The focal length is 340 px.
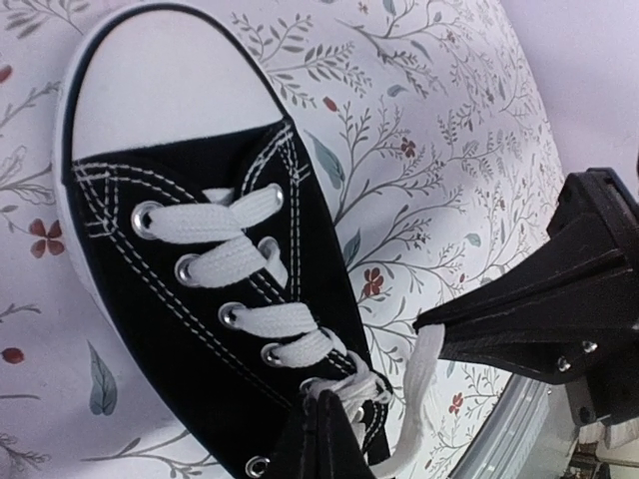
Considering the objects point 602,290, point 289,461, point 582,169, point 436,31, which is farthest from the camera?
point 582,169

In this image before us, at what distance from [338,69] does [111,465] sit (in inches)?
8.42

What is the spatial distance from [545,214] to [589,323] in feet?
1.220

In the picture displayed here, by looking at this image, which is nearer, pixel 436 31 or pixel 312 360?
pixel 312 360

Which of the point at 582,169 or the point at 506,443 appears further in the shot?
the point at 582,169

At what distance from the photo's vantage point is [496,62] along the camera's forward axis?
1.103ft

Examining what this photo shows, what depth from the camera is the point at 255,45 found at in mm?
142

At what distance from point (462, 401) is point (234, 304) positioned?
21.8cm

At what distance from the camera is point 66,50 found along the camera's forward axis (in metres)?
0.092

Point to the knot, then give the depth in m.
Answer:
[349,392], 0.092 m

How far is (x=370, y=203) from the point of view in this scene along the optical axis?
0.177 metres

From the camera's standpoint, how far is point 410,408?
0.098m

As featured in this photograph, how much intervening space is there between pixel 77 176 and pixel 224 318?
0.054 m

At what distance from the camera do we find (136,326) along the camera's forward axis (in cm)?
7.9

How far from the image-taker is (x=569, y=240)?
0.096 meters

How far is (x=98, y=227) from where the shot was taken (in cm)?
7.3

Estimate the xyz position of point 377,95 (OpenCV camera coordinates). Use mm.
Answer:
(36, -83, 190)

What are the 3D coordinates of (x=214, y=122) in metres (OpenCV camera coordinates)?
(-0.029, -0.032, 0.089)
